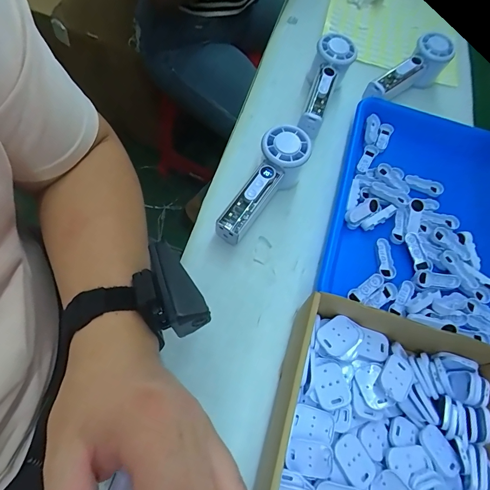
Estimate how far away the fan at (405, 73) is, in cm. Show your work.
Edges: (382, 98), (449, 38)
Actual size ≈ 13.1 cm
Size in pixels = √((449 - 382)² + (98 - 38)²) = 90 px
Focal length ≈ 350 px
Depth = focal length × actual size / size in pixels = 350 × 13.1 / 90 = 50.9 cm
